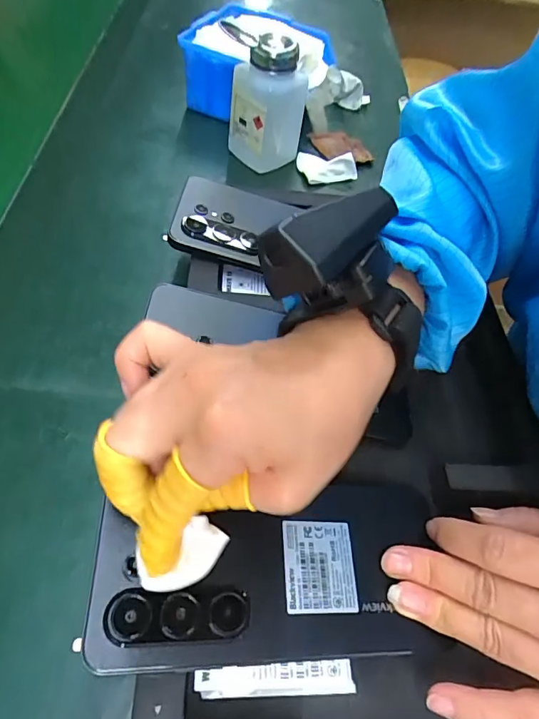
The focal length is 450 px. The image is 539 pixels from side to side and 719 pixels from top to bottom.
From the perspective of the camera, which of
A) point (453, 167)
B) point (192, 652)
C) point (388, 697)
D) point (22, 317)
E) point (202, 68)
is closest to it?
point (192, 652)

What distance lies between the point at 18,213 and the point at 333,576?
358mm

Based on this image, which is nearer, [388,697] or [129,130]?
[388,697]

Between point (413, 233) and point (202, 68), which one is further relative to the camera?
point (202, 68)

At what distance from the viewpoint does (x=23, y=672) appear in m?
0.203

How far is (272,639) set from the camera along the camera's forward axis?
193 millimetres

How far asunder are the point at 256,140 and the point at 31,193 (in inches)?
8.01

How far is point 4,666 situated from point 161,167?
40.4 cm

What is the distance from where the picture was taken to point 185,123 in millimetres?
487

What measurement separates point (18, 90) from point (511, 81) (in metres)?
1.158

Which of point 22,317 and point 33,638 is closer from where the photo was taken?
point 33,638

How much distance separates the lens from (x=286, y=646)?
0.635 feet

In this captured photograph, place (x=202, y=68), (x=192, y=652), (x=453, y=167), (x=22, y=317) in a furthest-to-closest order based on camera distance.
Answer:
(x=202, y=68), (x=22, y=317), (x=453, y=167), (x=192, y=652)

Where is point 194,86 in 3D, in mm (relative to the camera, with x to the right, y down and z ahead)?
(-79, -290, 479)

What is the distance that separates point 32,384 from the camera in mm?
283

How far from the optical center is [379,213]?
0.204 m

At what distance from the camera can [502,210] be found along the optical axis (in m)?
0.250

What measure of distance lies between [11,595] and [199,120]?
467mm

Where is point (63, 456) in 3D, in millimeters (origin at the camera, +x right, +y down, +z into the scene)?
(-119, 56, 262)

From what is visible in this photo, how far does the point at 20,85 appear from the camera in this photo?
1.011 m

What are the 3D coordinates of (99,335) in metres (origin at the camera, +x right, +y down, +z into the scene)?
(-0.120, -0.017, 0.318)

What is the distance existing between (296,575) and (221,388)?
103 millimetres

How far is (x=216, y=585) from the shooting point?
0.199 m
